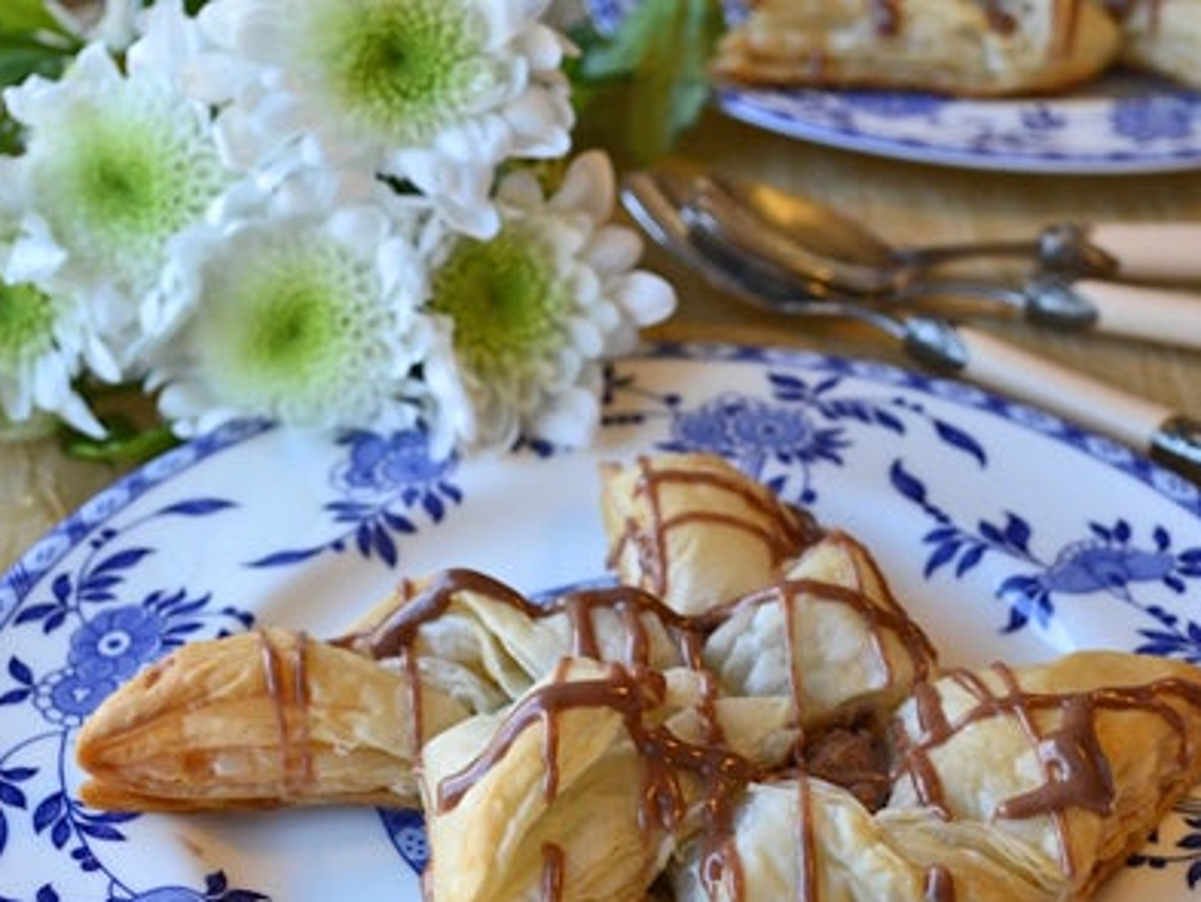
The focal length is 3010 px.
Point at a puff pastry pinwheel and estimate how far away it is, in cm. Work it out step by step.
Location: (683, 796)
Edge pixels: (87, 768), (1159, 814)
Apparent span = sqrt((1159 - 87)^2 + (814 - 768)^2) = 1073 px
Real span: about 15.5 cm
Depth = focal length * real span / apparent span = 3010 * 15.5 / 1073 = 43.5 cm
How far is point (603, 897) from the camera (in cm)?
42.1
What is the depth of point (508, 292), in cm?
53.4
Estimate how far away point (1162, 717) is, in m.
0.449
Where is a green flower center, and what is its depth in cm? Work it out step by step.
Location: (126, 184)
Edge pixels: (44, 203), (218, 163)
Apparent span = sqrt((218 - 44)^2 + (203 - 163)^2) = 179 px
Real span: about 3.1 cm
Depth = focal length * real span / apparent span = 3010 * 3.1 / 179 = 52.1 cm
